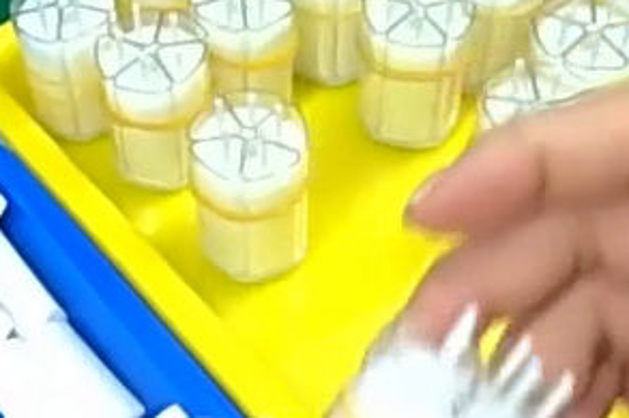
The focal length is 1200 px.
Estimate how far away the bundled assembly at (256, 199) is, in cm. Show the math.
Opposite edges: (249, 91), (249, 284)
True span ≈ 6.6 cm
Apparent span = 284 - 91 = 193 px
Distance from the camera = focal length × true span / apparent span = 1200 × 6.6 / 193 = 41.0 cm
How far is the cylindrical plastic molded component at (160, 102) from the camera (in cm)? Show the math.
Opposite edges: (142, 13), (170, 191)
True span ≈ 6.7 cm
Apparent span = √((170 - 142)² + (191 - 13)²) = 180 px
Distance from the camera = focal length × true span / apparent span = 1200 × 6.7 / 180 = 44.7 cm
